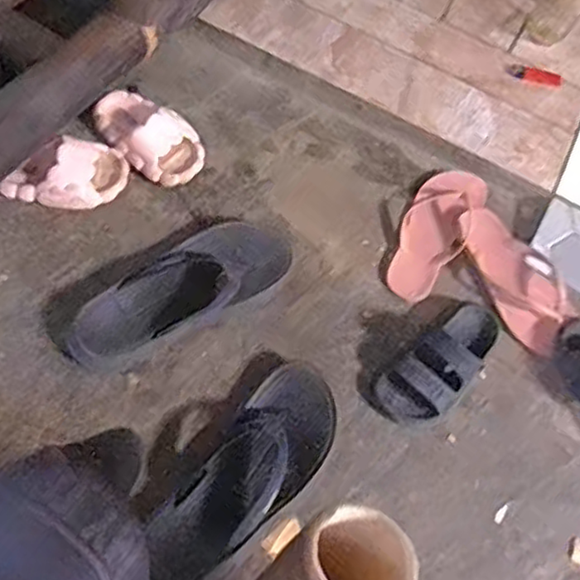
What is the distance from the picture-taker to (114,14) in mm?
797

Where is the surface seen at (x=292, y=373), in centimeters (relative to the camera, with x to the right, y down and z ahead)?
(0.3, 9.7, 78.5)

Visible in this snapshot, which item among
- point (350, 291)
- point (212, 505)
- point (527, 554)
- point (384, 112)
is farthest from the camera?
point (384, 112)

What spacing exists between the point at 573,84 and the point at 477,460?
607mm

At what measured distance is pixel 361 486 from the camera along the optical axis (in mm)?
778

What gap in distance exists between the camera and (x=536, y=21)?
3.492 ft

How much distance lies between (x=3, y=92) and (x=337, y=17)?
540 mm

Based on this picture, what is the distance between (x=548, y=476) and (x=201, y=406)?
419 mm

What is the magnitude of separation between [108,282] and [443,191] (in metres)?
0.477

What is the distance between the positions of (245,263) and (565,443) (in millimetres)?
446

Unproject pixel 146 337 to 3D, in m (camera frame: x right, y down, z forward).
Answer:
(-0.172, 0.056, 0.780)

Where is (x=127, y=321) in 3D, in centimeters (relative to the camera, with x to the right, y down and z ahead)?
(-19.5, 3.8, 78.2)

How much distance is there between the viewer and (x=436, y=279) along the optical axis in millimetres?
884

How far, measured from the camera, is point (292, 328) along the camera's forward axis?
838mm

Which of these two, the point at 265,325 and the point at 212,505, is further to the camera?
the point at 265,325

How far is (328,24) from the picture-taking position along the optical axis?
1.017 meters

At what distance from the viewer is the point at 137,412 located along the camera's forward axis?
758 mm

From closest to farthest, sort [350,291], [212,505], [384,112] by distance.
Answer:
[212,505], [350,291], [384,112]

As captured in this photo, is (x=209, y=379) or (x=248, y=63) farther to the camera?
(x=248, y=63)

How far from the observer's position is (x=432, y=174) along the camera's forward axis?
0.949m

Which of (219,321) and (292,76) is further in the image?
(292,76)

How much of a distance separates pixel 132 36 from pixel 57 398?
0.459 m

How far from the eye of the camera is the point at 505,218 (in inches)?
36.67
